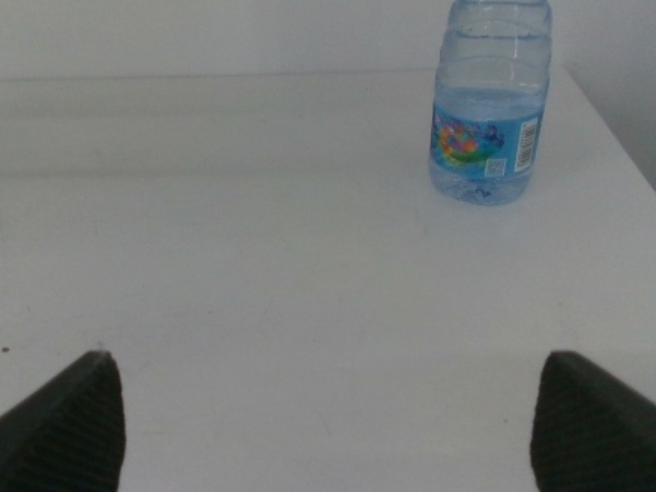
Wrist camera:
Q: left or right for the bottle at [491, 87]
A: Right
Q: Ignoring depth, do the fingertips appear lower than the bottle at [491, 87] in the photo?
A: Yes
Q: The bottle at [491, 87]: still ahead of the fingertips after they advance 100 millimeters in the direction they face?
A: Yes
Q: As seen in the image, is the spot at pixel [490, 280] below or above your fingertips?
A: Above
